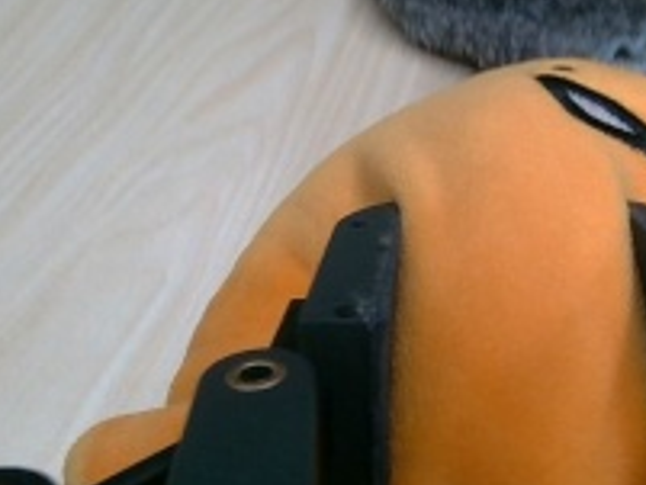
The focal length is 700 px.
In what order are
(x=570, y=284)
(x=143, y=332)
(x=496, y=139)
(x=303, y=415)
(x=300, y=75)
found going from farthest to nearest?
(x=300, y=75) → (x=143, y=332) → (x=496, y=139) → (x=570, y=284) → (x=303, y=415)

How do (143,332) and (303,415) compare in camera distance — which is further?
(143,332)

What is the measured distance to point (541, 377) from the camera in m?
0.086

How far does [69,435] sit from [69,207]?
0.255 ft

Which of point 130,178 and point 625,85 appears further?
point 130,178

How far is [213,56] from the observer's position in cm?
28.2

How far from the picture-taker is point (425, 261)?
9.9 centimetres

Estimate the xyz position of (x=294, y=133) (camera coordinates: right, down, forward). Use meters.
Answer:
(-0.009, -0.039, 0.254)

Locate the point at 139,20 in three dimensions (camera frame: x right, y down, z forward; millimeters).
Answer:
(-73, -90, 297)

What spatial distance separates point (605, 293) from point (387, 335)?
3.0 centimetres

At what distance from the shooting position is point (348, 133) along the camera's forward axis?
252 millimetres

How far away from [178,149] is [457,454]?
0.187 m

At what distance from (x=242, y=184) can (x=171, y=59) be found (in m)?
0.073

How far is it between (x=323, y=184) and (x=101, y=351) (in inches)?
3.80

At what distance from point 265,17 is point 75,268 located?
0.132m

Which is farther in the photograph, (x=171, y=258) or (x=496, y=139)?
(x=171, y=258)

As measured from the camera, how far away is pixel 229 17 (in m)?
0.296

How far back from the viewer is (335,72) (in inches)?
10.73

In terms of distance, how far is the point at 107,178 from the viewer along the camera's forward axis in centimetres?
24.6

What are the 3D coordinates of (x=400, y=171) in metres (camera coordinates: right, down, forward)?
(0.014, -0.012, 0.122)

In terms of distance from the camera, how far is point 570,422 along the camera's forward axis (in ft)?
0.275

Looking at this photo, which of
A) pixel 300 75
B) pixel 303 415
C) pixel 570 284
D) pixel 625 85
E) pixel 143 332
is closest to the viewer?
pixel 303 415

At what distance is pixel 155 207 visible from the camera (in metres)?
0.237
